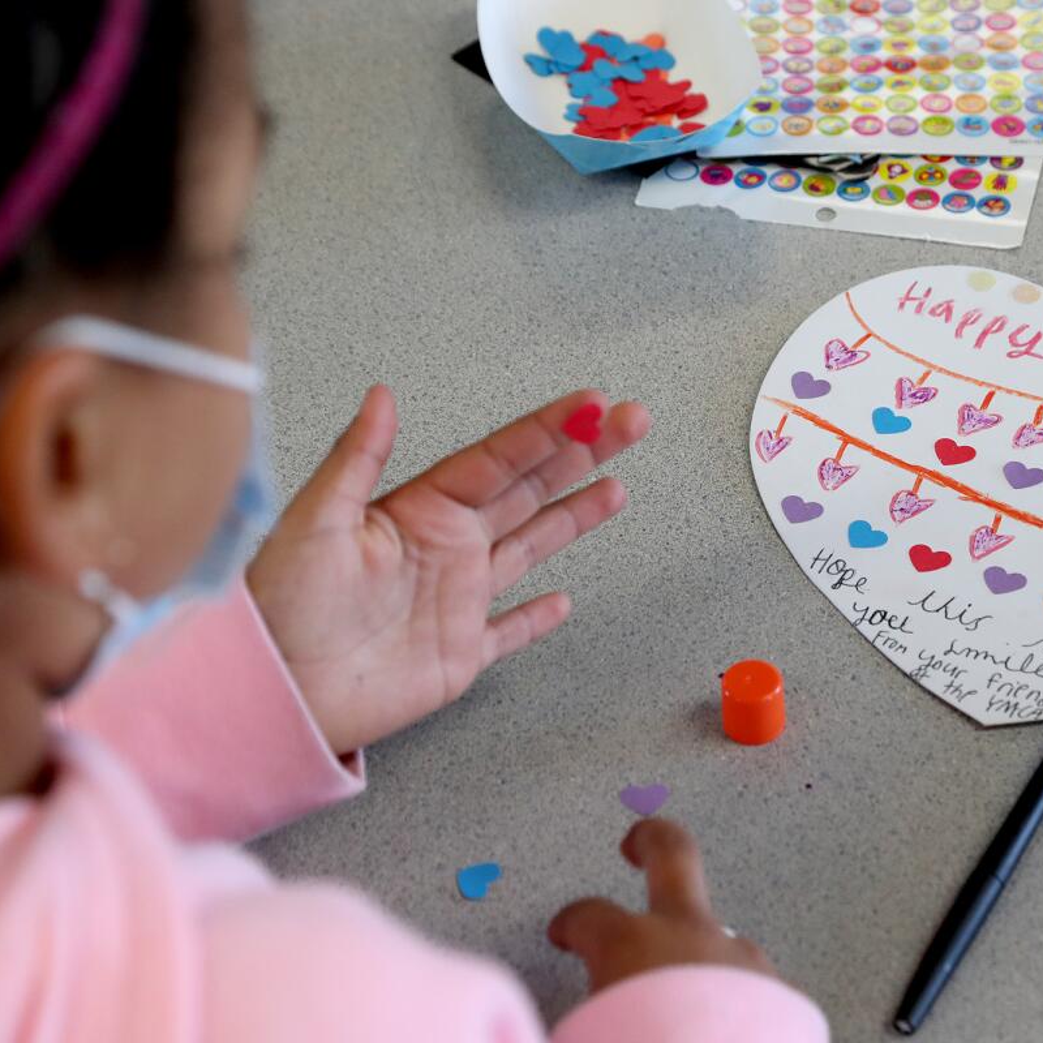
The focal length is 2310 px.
Prompt: the depth at the pile of foam heart at (619, 86)?
Response: Approximately 0.815 m.

Prompt: From where this photo was taken, how far away is pixel (739, 131)?
Response: Approximately 0.818 m.

Prompt: If you measured from the camera, would pixel (679, 283) or pixel (30, 365) be closer?
Response: Pixel (30, 365).

Prompt: How far does the camera sit from pixel (489, 335)?
Response: Approximately 0.759 m.

Prompt: how far apart pixel (30, 365) and the pile of foam heart at (619, 86)
Response: Approximately 0.384 m.

Prompt: Estimate the real-world distance between pixel (679, 283) and pixel (489, 335).
Response: Approximately 0.066 m.

